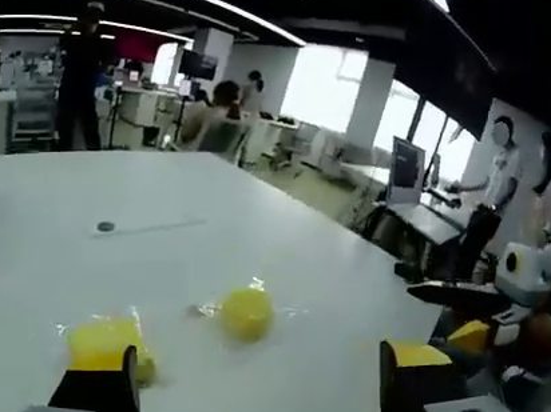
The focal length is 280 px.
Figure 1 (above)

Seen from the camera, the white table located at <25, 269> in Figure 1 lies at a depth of 0.3 m.
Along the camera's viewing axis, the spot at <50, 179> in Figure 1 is 0.6 m out.
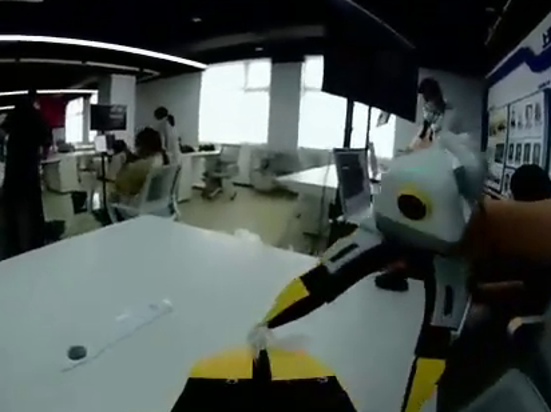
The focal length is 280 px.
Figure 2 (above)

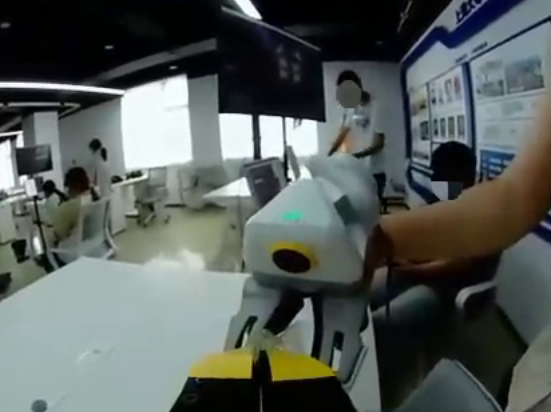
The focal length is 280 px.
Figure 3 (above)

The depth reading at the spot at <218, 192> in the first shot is 0.9 m.
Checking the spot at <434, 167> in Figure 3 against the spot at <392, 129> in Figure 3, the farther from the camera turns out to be the spot at <392, 129> in Figure 3.
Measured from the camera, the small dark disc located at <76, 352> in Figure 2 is 0.4 m away.
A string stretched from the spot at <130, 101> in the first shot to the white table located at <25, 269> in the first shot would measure 5.8 m.
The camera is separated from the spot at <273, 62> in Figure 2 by 4.8 m.
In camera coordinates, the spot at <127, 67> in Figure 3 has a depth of 3.9 m.
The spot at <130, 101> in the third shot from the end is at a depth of 5.0 m.
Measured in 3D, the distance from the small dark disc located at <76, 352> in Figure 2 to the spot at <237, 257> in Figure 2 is 0.6 m.
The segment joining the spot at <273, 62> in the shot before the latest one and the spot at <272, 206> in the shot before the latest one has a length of 2.8 m.
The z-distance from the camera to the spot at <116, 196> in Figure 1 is 0.7 m.
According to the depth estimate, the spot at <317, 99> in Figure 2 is 4.7 m from the camera.
